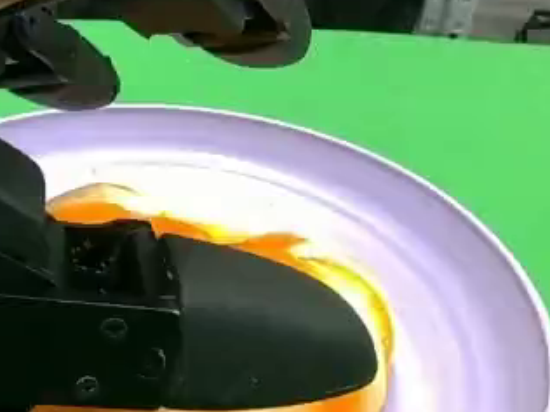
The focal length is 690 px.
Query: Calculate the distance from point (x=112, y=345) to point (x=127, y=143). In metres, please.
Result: 0.175 metres
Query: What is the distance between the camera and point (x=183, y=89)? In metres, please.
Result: 0.362 metres
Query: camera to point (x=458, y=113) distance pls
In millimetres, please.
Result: 386 millimetres
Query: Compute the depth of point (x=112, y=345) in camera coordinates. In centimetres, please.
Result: 9.3 centimetres
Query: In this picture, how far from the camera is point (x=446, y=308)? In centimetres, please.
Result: 20.9 centimetres
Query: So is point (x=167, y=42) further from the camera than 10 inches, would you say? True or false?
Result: true
